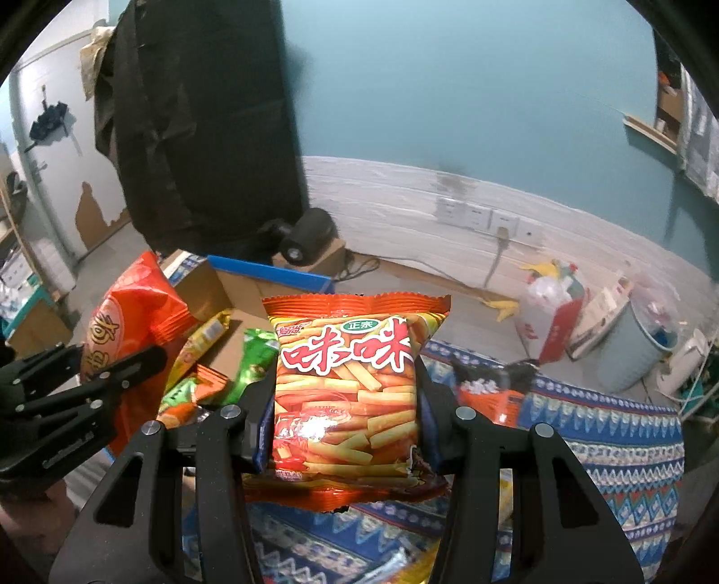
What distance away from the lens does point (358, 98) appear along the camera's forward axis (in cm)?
66.2

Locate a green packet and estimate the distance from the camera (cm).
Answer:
[252, 364], 29.3 cm

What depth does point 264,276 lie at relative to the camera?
348 mm

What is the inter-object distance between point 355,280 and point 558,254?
0.705 meters

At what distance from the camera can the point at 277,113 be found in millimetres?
723

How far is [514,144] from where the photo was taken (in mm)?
543

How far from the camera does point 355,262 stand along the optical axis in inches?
42.18

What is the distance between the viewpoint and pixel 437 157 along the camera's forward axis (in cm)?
68.0

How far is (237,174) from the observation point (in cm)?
71.0

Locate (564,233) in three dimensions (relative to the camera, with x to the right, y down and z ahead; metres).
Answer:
(0.611, -0.164, 0.598)

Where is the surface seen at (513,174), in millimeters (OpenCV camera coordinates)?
(438, -310, 594)

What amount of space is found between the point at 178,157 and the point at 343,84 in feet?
1.649

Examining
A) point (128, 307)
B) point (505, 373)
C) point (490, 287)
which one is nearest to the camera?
point (128, 307)

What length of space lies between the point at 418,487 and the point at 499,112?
75.8 centimetres

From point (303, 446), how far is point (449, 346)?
29.7cm

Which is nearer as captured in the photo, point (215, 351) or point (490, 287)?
point (215, 351)

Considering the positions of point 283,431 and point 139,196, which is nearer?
point 283,431

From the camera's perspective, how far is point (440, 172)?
0.705 m
